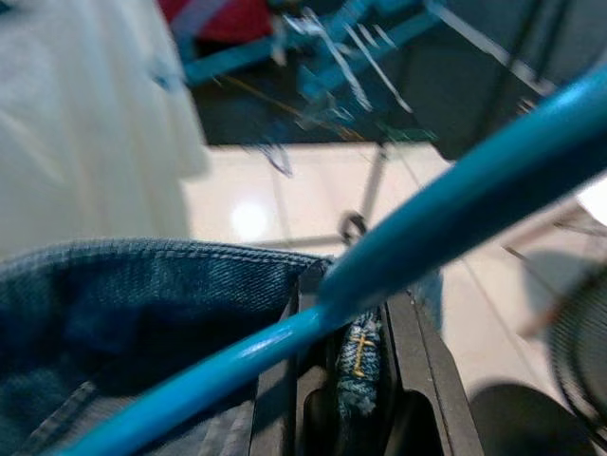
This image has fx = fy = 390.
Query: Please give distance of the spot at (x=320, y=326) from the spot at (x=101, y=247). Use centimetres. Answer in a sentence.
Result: From the spot at (x=320, y=326) to the spot at (x=101, y=247) it is 10.4 cm.
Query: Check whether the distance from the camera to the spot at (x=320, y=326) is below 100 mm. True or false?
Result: True
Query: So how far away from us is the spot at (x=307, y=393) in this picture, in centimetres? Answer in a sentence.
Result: From the lens, the spot at (x=307, y=393) is about 6.9 cm away.
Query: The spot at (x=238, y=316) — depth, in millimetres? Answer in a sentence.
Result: The camera is separated from the spot at (x=238, y=316) by 145 mm.
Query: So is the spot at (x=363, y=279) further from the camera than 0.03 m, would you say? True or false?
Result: True
